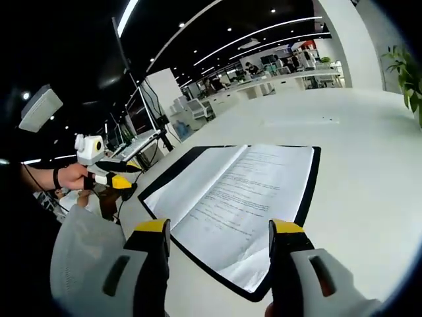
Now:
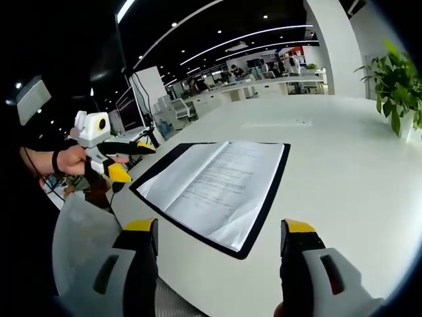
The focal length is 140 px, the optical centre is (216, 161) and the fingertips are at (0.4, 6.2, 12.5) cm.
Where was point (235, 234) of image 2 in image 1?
[251, 274]
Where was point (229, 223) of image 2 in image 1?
[245, 258]
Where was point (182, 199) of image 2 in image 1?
[191, 219]
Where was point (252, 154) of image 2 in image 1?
[276, 161]
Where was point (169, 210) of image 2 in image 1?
[175, 232]
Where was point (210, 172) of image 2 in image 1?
[224, 185]
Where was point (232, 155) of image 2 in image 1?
[252, 163]
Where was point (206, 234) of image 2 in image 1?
[216, 269]
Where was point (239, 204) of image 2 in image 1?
[259, 233]
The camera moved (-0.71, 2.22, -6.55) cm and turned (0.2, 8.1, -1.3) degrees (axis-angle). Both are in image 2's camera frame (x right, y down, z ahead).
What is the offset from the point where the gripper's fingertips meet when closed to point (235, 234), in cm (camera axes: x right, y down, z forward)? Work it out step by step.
Match in image 1: (251, 274)
Lens distortion: too large to triangulate
Depth ≈ 18.9 cm
Right of the camera ≈ 2.8 cm
Down from the camera ≈ 11.0 cm
From the fingertips = (right, down, depth) - fingertips = (2.8, 11.0, 18.9) - (0.4, 6.2, 12.5) = (2.4, 4.8, 6.4) cm
Between the fingers? no
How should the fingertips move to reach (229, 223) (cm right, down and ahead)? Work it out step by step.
Match in image 1: (245, 258)
Lens distortion: too large to triangulate
Depth ≈ 20.9 cm
Right of the camera ≈ 2.1 cm
Down from the camera ≈ 10.0 cm
From the fingertips = (right, down, depth) - fingertips = (2.1, 10.0, 20.9) - (0.4, 6.2, 12.5) = (1.7, 3.8, 8.4) cm
Between the fingers? no
